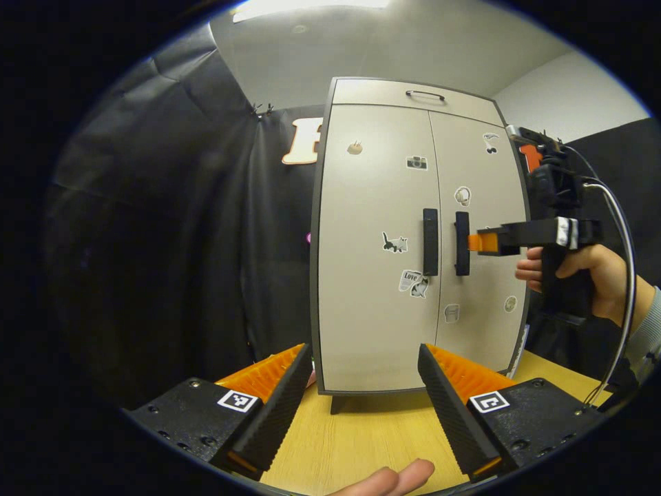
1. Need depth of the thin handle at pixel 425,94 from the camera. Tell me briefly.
The distance from the camera to the thin handle at pixel 425,94 is 42.0 centimetres.
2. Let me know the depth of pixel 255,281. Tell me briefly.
Pixel 255,281 appears at a camera distance of 84.2 centimetres.
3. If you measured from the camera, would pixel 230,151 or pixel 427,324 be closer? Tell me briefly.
Between pixel 230,151 and pixel 427,324, the lens is nearest to pixel 427,324.
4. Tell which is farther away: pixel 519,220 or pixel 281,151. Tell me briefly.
Given pixel 519,220 and pixel 281,151, the farther one from the lens is pixel 281,151.
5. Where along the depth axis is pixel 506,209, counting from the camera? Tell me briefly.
The camera is separated from pixel 506,209 by 37.9 centimetres.
